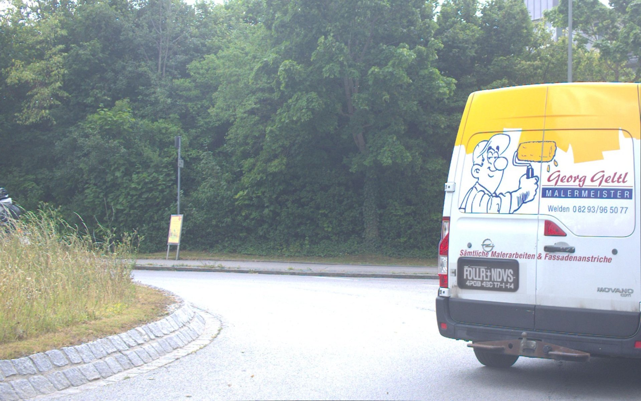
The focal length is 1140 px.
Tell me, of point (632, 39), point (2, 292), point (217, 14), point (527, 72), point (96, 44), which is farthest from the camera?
point (217, 14)

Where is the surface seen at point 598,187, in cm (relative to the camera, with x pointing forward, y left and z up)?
(869, -213, 7)

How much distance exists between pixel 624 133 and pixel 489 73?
26298mm

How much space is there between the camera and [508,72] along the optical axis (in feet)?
104

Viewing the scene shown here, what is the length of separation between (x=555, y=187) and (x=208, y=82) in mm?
29050

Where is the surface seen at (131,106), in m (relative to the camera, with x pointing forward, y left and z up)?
(34.43, 5.62, 2.70)

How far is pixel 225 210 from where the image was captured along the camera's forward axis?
107 feet

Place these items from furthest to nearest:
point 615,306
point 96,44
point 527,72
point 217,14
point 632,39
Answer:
1. point 217,14
2. point 96,44
3. point 527,72
4. point 632,39
5. point 615,306

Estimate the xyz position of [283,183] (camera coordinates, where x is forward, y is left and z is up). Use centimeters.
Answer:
(3205, 97, 37)

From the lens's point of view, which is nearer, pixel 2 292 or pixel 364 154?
pixel 2 292

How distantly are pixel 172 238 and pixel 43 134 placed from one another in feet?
23.3

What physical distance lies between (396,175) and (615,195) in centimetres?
2321

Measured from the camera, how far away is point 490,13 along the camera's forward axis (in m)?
32.5

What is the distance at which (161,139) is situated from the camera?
34379 millimetres

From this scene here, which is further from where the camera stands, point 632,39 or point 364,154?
point 364,154

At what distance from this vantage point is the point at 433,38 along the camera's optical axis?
30.5 m

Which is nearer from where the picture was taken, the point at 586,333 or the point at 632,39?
the point at 586,333

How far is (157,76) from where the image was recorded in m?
36.6

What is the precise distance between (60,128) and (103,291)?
28.6 metres

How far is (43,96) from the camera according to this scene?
3500 centimetres

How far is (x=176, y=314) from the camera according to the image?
12.1m

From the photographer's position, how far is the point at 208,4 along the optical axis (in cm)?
3861

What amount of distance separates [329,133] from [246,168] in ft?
12.9
